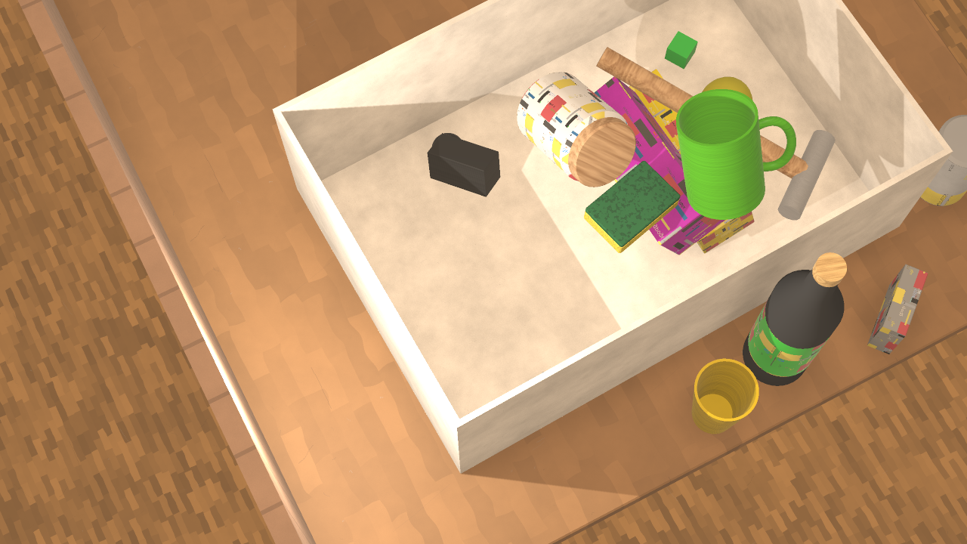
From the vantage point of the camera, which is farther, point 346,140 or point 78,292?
point 78,292

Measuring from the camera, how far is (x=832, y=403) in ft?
8.775

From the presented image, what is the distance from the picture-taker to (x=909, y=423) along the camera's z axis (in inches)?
104.82

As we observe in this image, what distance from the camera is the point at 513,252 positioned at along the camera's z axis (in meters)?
1.787

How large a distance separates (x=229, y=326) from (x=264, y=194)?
0.170 metres

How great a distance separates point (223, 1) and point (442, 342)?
529 mm

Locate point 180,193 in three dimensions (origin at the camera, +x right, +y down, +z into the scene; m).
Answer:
(-0.364, -0.095, 1.817)

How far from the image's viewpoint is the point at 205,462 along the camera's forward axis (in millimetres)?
2642

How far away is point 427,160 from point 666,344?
1.230ft

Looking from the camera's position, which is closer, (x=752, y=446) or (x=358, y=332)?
(x=358, y=332)

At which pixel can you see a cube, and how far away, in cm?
(681,50), 184.5 cm

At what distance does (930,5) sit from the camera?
2.938 metres

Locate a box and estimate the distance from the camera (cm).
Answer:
[897, 309], 168.7 cm

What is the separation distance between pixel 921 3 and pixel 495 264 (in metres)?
1.517

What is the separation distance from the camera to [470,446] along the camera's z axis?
63.19 inches

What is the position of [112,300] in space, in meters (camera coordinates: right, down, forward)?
(-0.672, 0.051, 2.742)

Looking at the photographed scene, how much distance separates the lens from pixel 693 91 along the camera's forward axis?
6.092 ft

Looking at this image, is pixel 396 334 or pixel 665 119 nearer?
pixel 396 334

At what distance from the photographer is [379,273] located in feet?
5.836
